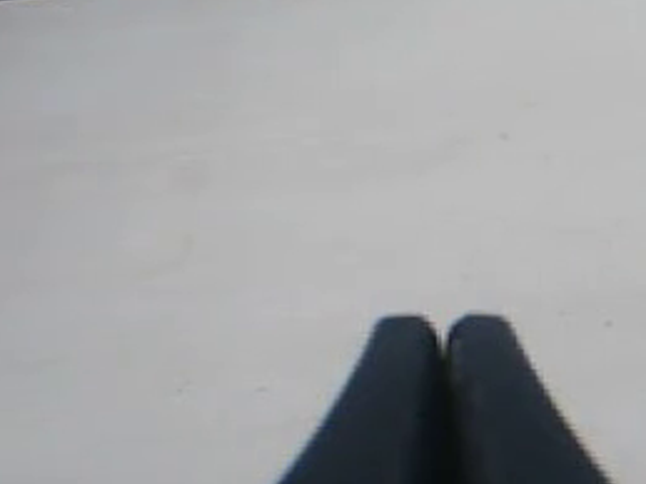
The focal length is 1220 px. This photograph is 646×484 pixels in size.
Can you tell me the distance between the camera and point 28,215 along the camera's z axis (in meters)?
0.542

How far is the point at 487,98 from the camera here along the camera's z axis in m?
0.536

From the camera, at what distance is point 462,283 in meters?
0.440

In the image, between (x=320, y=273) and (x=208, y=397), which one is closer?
(x=208, y=397)

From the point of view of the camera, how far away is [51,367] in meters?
0.455

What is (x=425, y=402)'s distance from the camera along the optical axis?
0.326 ft

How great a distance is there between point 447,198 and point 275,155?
0.090 m

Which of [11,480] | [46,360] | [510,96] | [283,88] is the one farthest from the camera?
[283,88]

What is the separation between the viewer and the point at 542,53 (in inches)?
21.96

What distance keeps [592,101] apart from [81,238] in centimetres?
22.1

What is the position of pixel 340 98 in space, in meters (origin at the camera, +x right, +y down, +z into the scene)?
(0.008, -0.066, 0.564)

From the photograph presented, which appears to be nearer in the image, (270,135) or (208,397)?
(208,397)

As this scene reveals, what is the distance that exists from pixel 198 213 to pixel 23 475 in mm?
136

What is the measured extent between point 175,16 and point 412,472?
24.07 inches

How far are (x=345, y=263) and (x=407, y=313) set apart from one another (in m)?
0.044

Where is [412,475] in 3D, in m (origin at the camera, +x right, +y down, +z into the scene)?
(0.006, 0.016, 0.090)

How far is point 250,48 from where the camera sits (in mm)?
627

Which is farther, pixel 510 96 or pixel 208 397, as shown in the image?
pixel 510 96

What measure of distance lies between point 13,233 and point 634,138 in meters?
0.261

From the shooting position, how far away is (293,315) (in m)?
0.447

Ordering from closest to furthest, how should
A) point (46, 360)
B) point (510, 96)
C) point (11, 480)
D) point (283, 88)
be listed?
point (11, 480) → point (46, 360) → point (510, 96) → point (283, 88)

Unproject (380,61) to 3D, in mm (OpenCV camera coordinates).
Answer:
(27, -86, 585)

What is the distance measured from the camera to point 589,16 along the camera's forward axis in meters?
0.576
